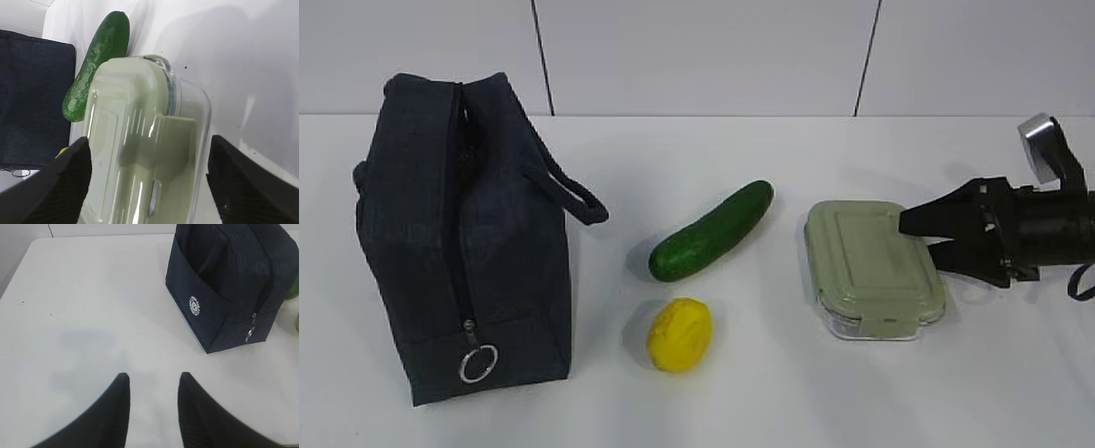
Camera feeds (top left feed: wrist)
How much is the distance from the lunch box at (x=140, y=140) to the spot at pixel (x=10, y=102)? In centimetres, please.

31.2 cm

Compute the depth of the lunch box at (x=140, y=140) in camera coordinates. In centimetres, please.

12.2 cm

What's the distance from my viewpoint to the spot at pixel (x=169, y=122)? In centimetres, please.

11.9 cm

The spot at pixel (x=35, y=118) is how far from the camera? In centimetres, please.

37.3 cm

camera to the spot at pixel (x=228, y=196) distance pls
In centimetres, please.

9.6 cm

From the camera, how far is the spot at pixel (x=10, y=102)? In centimetres, please.

35.3 cm

camera to the spot at pixel (x=265, y=151) distance pls
In centimetres, please.

12.8 cm

